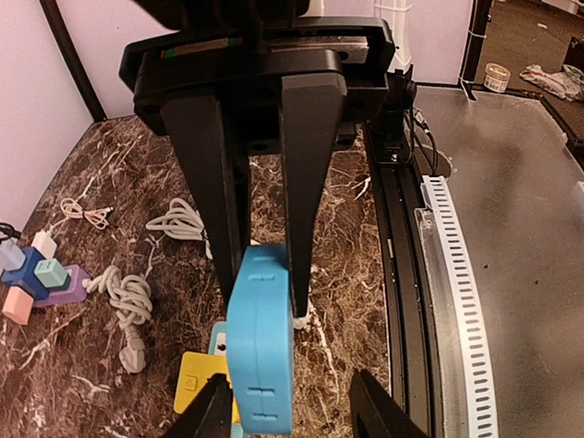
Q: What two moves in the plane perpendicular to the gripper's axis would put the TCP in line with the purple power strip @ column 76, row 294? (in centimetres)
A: left 31.3, down 16.9
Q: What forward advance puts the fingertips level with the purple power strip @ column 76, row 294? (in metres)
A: 0.243
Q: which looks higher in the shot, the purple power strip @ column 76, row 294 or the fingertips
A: the purple power strip @ column 76, row 294
